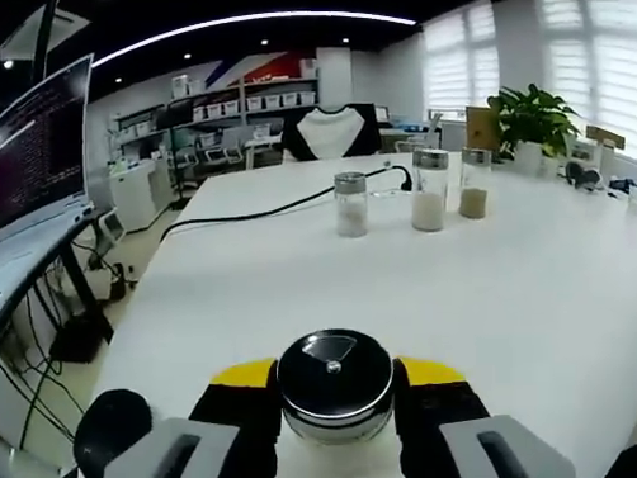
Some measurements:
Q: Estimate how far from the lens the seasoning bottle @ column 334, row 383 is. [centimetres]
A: 8.5 centimeters
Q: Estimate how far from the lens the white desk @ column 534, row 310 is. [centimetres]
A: 19.9 centimeters
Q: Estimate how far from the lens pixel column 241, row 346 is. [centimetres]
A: 21.5 centimeters
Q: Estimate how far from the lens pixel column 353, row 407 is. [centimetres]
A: 7.6 centimeters
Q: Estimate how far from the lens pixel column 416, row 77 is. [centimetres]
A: 372.6 centimeters
